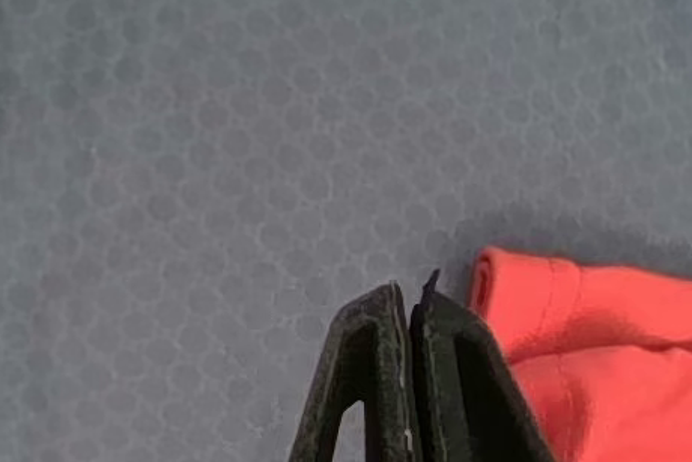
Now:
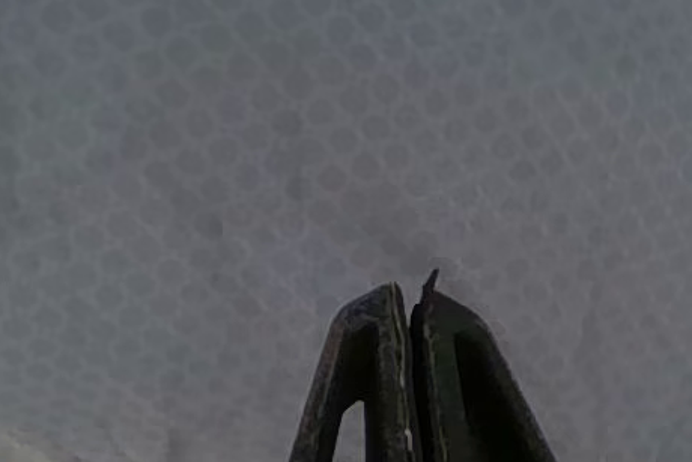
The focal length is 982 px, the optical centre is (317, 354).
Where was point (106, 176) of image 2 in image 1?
out of view
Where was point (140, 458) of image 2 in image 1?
out of view
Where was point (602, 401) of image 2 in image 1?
out of view
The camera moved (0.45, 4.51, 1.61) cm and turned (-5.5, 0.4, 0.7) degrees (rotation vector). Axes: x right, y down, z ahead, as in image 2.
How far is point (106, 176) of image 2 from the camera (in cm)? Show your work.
In image 1: out of view, so can't triangulate
Depth by eye ≈ 21.4 cm
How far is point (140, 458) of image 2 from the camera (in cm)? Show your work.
In image 1: out of view, so can't triangulate
Depth by eye ≈ 28.6 cm
